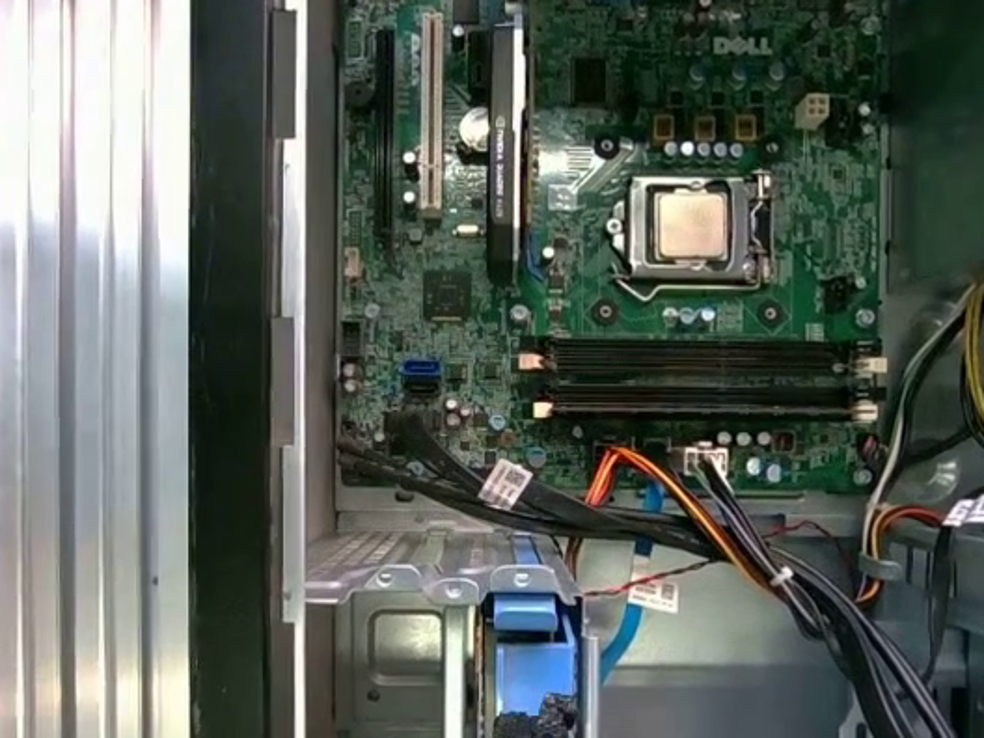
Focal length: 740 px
[request] How wide does the hand have to open to take the processor socket @ (683, 232)?
[reply] About 4.8 cm.
[request] How long is the processor socket @ (683, 232), measured along its longest visible side?
[reply] About 7.3 cm.
[request] camera to the processor socket @ (683, 232) distance pls
[reply] About 32.6 cm.
[request] distance camera the motherboard
[reply] About 33.0 cm.
